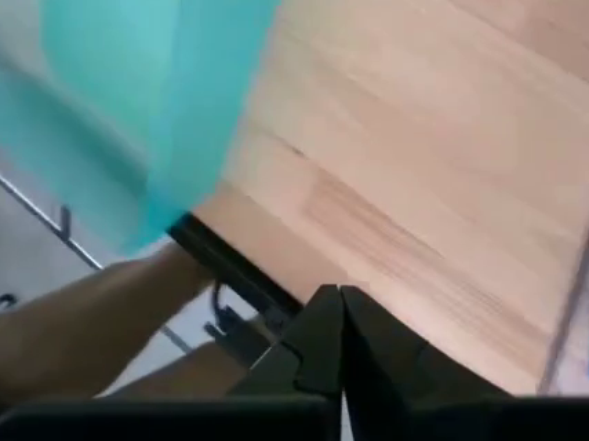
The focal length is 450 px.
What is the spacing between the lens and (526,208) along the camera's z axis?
18.2 centimetres

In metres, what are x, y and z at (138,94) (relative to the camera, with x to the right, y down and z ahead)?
(-0.097, -0.078, 0.281)

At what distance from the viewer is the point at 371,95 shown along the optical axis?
7.81 inches

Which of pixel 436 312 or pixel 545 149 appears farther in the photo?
pixel 436 312

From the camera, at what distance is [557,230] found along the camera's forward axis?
0.585 ft

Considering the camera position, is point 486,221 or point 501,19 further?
point 486,221

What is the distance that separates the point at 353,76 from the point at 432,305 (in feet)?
0.392

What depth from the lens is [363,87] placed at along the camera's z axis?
0.199 meters

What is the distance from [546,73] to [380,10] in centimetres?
6.8

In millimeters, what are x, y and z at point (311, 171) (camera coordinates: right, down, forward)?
(9, -25, 234)

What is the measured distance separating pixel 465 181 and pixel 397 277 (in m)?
0.065

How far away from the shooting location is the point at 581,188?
167 mm

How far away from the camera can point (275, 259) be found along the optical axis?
27.7 centimetres

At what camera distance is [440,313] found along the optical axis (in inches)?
8.92

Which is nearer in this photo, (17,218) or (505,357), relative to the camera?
(505,357)

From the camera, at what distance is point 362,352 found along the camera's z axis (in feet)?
0.260

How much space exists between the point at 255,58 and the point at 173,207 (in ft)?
0.292

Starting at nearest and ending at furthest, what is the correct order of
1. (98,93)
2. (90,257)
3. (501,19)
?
1. (501,19)
2. (98,93)
3. (90,257)

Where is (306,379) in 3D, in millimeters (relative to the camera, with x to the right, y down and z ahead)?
(2, 22, 61)

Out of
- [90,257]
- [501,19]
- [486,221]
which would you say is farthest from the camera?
[90,257]

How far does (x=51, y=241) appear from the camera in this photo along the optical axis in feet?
7.505

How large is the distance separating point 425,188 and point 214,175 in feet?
0.402

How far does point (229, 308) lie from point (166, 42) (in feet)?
0.538
